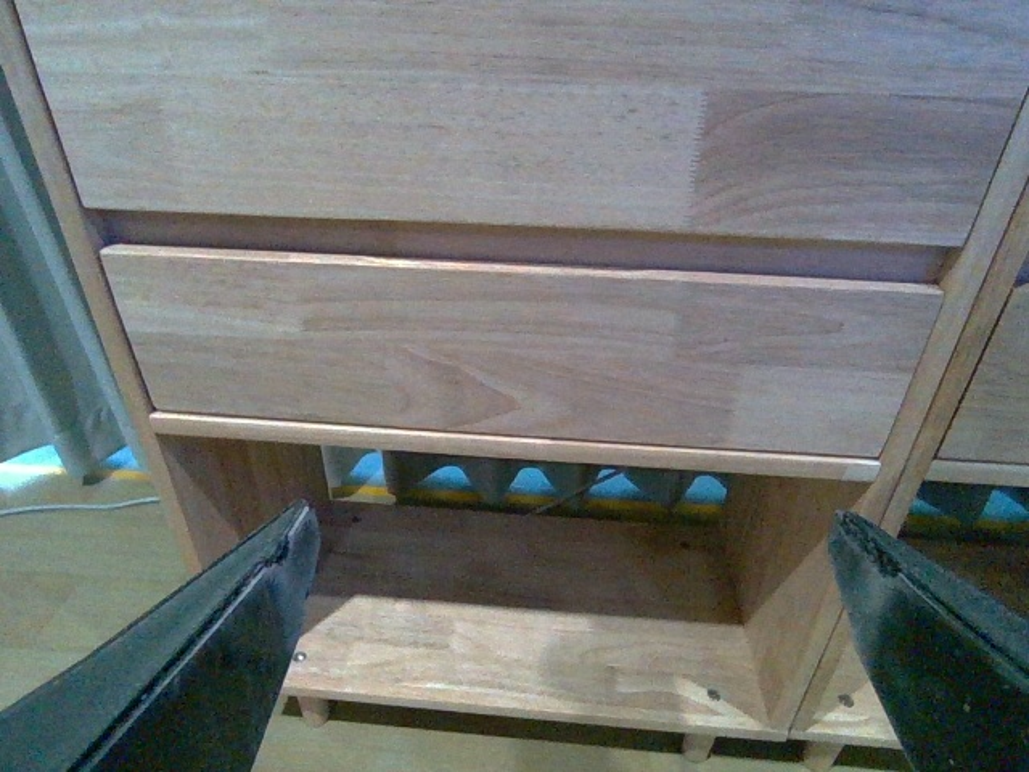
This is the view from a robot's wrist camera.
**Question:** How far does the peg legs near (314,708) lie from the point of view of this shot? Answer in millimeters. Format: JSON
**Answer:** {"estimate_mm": 738}

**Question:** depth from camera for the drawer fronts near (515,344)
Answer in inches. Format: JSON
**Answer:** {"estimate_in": 16.9}

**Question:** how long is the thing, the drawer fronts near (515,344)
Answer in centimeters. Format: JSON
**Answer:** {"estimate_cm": 53.8}

